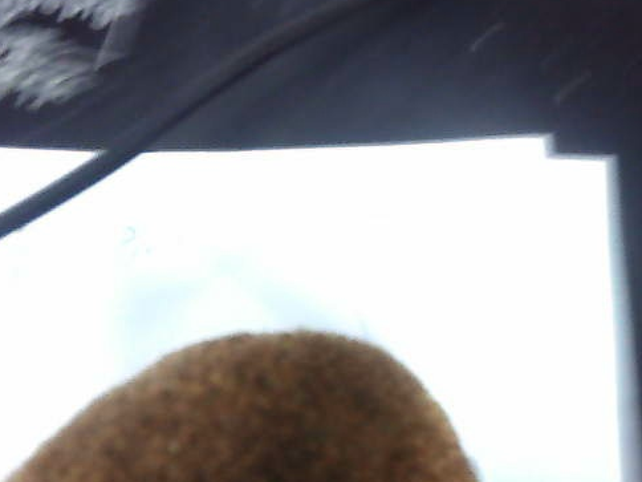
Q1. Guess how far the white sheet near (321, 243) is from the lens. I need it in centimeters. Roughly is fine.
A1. 12 cm

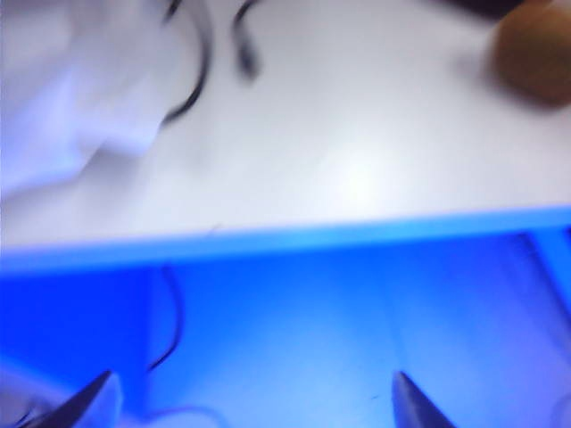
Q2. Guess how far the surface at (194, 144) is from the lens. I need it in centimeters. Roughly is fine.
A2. 22 cm

